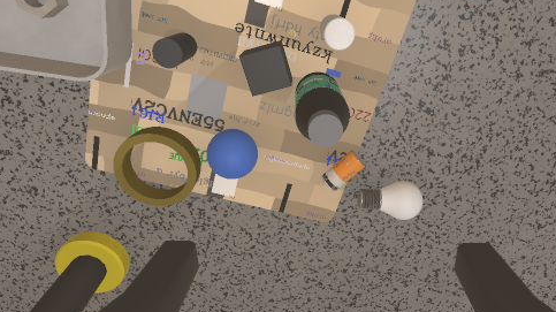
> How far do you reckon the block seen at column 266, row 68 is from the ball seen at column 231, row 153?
~9.8 centimetres.
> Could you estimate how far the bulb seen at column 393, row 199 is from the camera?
~43.0 centimetres.
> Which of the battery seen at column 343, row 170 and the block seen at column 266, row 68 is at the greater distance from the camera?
The battery.
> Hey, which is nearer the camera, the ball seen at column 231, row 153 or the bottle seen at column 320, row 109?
The bottle.
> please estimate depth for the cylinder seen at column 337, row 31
~32.7 centimetres.
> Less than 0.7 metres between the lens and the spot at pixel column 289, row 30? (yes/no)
Yes.
